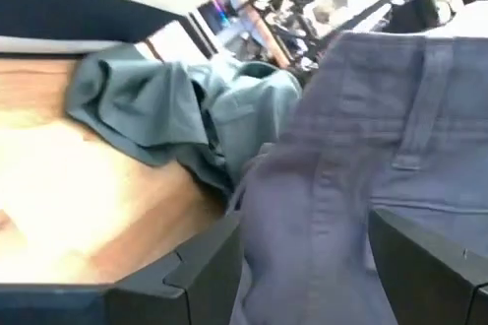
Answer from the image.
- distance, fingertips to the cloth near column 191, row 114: 25 centimeters
